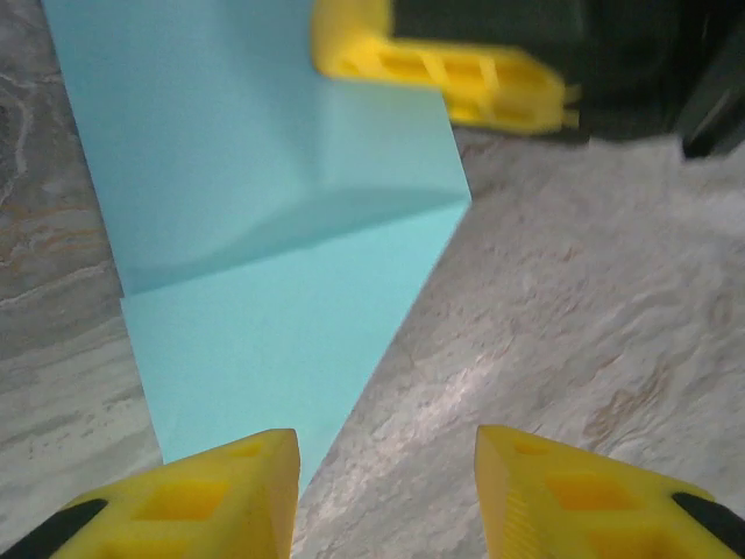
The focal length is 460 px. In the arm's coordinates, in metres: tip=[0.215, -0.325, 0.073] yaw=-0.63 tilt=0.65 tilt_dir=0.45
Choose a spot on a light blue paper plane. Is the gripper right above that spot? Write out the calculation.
Light blue paper plane: at (283, 204)
Spot straight below the gripper: (324, 408)
Offset right in the image ~ -0.018 m
Offset up in the image ~ 0.057 m
Image right, in the arm's axes = (cos(yaw), sin(yaw)) = (cos(-0.63), sin(-0.63)) = (0.808, -0.589)
Image up, in the arm's axes = (-sin(yaw), cos(yaw)) = (0.589, 0.808)
Move = offset right * image right + offset up * image up = -0.018 * (0.808, -0.589) + 0.057 * (0.589, 0.808) = (0.019, 0.057) m
Goal = tip + move = (0.215, -0.325) + (0.019, 0.057) = (0.234, -0.268) m
Length of the move = sqrt(0.019**2 + 0.057**2) = 0.060 m
Lined up (within 0.02 m)? 0.060 >= 0.02, so no
